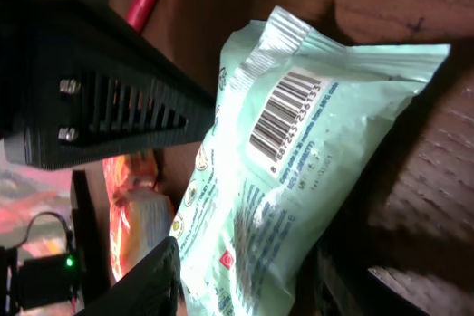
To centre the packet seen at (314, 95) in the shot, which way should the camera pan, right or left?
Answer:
right
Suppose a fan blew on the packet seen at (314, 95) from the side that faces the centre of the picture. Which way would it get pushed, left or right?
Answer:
right
